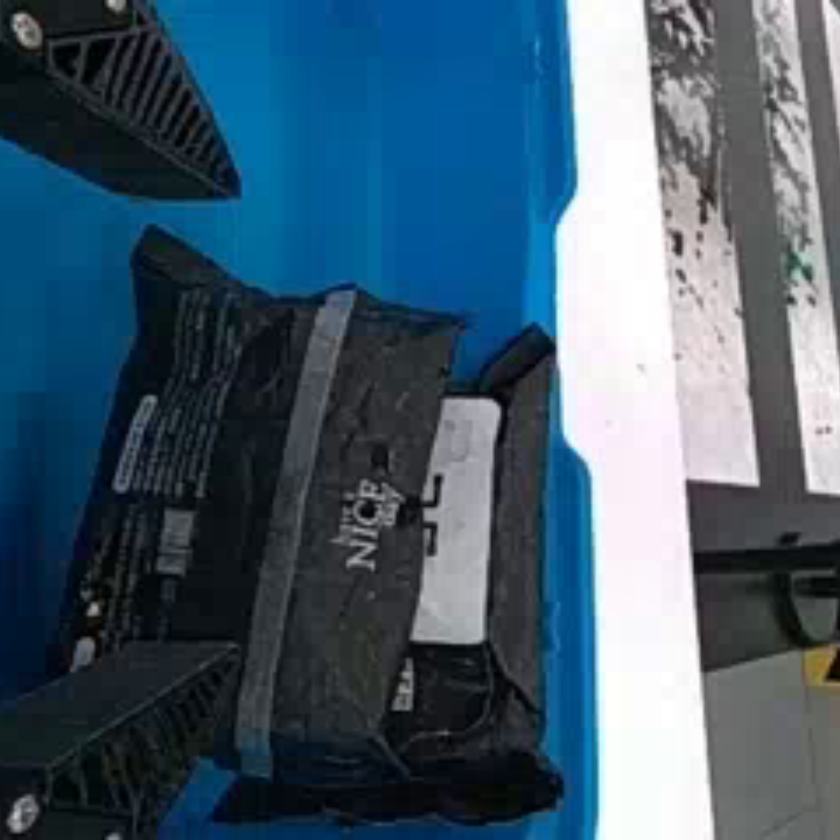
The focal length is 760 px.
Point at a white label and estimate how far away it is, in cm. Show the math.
Position in the image: (460, 523)
Edge pixels: (447, 641), (465, 396)
Size in the image = sqrt((465 - 447)^2 + (641 - 396)^2) = 246 px
Actual size: about 6.3 cm
Distance from the camera = focal length * actual size / size in the image = 760 * 6.3 / 246 = 19.5 cm
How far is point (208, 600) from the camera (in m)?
0.162
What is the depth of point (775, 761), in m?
1.953
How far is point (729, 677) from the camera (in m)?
1.854
